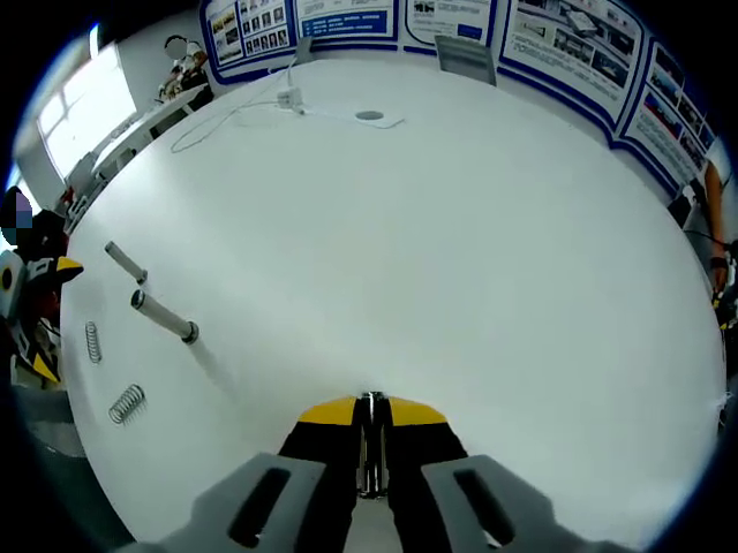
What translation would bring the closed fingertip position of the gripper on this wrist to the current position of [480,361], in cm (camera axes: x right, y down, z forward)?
(5.9, -1.7, 0.4)

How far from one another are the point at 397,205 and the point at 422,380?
13.5 centimetres

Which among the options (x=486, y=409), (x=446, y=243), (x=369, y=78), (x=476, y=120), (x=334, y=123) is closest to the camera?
(x=486, y=409)

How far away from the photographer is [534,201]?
202 millimetres

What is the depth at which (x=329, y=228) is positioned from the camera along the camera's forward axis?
17.9 cm

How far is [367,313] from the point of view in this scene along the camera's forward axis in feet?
0.476

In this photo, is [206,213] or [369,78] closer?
[206,213]

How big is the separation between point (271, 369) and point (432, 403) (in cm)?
9.4

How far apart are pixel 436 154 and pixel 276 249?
19.5 centimetres

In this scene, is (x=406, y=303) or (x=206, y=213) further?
(x=206, y=213)

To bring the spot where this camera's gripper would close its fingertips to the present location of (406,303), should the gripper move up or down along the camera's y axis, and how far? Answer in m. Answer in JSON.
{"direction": "up", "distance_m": 0.050}

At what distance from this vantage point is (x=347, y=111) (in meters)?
0.303

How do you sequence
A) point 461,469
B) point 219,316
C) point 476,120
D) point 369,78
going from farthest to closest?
1. point 369,78
2. point 476,120
3. point 219,316
4. point 461,469

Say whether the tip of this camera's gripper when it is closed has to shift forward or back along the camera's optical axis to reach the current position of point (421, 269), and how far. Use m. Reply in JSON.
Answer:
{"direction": "forward", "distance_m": 0.035}

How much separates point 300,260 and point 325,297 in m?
0.036

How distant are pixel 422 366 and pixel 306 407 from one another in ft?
0.226

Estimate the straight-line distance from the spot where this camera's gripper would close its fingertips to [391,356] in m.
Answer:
0.023

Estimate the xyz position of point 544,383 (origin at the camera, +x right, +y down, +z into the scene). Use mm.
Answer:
(111, 64, 119)

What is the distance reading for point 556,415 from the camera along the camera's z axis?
4.21 inches

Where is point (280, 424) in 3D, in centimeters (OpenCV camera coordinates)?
(-5.2, 7.8, 11.2)

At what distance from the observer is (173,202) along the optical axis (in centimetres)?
21.5

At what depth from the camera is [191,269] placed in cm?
16.4

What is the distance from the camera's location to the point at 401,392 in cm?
12.2

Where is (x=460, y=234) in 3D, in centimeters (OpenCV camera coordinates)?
(6.7, -3.9, 17.6)

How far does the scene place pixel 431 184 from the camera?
0.205 m

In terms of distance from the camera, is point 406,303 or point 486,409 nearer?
point 486,409

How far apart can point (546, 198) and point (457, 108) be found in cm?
24.7
